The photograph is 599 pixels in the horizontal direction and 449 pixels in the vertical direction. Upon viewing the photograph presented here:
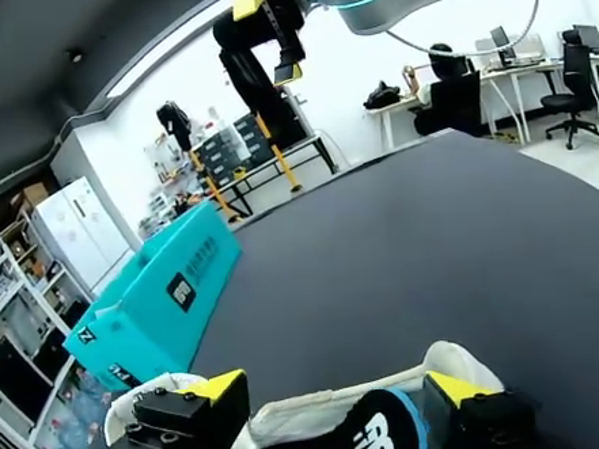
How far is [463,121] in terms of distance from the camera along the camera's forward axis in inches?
76.73

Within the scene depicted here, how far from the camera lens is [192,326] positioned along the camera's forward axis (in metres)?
0.450

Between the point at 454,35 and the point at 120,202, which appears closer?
the point at 454,35

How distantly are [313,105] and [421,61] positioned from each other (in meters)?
1.255

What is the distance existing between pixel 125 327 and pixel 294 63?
41.0 cm

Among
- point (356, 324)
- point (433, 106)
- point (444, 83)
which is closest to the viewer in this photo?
point (356, 324)

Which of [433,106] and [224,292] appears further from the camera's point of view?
[433,106]

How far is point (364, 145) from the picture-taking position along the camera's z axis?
2.958 metres

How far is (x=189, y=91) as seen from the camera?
2.919 meters

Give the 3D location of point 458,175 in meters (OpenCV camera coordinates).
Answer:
(0.305, -0.105, 0.495)

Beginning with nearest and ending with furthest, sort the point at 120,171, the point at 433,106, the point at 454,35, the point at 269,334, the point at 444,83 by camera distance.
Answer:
the point at 269,334
the point at 444,83
the point at 433,106
the point at 454,35
the point at 120,171

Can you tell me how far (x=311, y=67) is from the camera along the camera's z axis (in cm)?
269.0

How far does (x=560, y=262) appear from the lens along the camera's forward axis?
20.8cm

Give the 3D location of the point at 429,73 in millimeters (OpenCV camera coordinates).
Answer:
(1201, -1540, 2341)

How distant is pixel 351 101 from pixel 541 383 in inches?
119.02

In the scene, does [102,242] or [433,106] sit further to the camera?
[102,242]

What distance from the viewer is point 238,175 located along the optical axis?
2.768 meters

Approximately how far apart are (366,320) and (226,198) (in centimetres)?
318.6

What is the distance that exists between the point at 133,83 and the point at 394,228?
3594 mm

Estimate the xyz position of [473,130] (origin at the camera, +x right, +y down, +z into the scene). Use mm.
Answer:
(1412, -848, 2008)

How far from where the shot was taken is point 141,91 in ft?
9.611

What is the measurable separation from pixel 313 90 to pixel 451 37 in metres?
1.652

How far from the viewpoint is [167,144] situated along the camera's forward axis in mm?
3169
